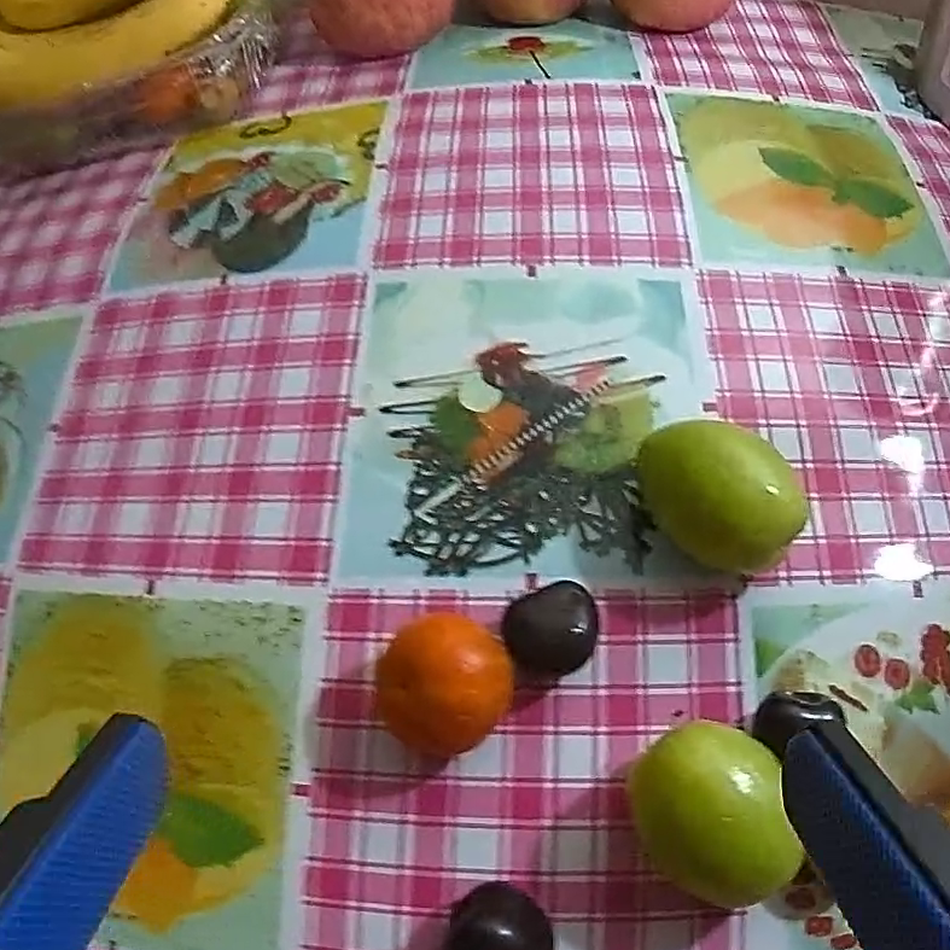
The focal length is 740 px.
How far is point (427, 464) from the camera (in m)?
0.24
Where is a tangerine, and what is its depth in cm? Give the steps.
Position in the image: (446, 674)
Endpoints: (404, 742), (482, 625)
Apparent size = √((482 - 404)² + (742 - 625)²) = 141 px
Physical size ≈ 3.7 cm
Distance from the camera = focal length · physical size / apparent size = 740 · 3.7 / 141 = 19.4 cm
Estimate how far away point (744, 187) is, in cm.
28.0
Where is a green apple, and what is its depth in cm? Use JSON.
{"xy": [707, 799], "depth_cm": 15.6}
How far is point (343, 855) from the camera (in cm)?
19.1
